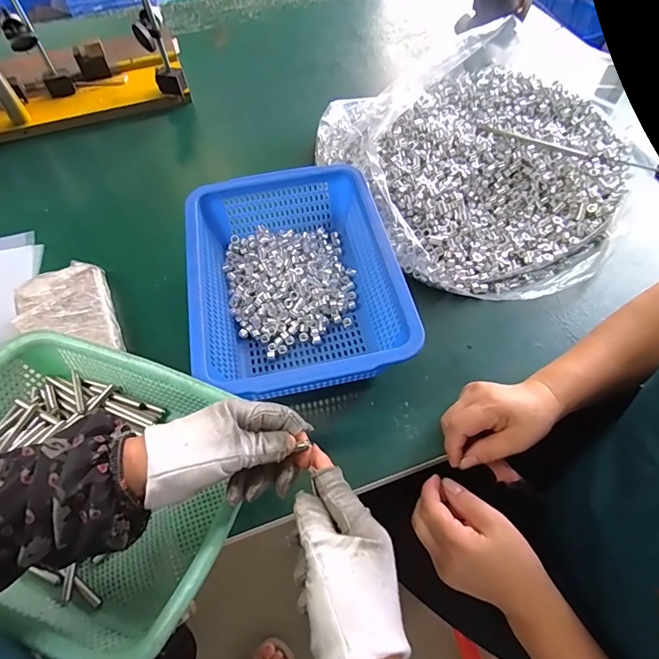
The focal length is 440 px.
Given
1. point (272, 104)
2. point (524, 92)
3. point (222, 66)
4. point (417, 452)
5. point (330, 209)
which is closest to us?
point (417, 452)

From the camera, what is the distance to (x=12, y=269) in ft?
2.142

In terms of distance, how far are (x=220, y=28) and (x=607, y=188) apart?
92.8cm

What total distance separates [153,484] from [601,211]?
2.185 ft

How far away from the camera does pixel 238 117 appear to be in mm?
847

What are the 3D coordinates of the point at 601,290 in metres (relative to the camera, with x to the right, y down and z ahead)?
(0.367, -0.052, 0.600)

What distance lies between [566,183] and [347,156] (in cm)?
32.2

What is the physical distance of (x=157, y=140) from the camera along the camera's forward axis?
2.725 ft

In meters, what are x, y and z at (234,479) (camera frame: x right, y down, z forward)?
(-0.067, 0.106, 0.315)

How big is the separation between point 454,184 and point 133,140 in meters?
0.602

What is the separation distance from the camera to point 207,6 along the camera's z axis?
1.120m

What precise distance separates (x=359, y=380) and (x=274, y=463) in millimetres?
208

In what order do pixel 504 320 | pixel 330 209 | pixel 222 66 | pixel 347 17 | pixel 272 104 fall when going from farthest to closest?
pixel 347 17
pixel 222 66
pixel 272 104
pixel 330 209
pixel 504 320

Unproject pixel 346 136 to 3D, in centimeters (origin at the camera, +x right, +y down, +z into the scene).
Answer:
(2.7, -31.1, 71.8)

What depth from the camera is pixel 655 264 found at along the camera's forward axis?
62.5 cm

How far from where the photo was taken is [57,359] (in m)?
0.467

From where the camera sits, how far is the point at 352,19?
1.069 metres

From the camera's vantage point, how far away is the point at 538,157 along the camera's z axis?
25.52 inches

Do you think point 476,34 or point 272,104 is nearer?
point 476,34

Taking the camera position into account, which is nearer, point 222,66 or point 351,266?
point 351,266

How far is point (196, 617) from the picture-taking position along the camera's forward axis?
0.978m

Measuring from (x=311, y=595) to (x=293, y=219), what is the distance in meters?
0.493

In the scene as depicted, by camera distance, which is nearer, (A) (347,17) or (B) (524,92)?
(B) (524,92)
